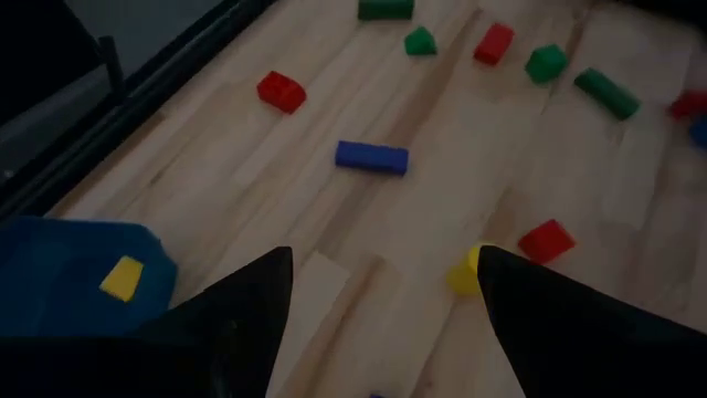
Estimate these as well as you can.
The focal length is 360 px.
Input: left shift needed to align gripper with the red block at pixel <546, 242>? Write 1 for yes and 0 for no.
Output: 0
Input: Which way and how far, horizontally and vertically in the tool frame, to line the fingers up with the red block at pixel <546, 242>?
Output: right 15.8 cm, down 8.6 cm
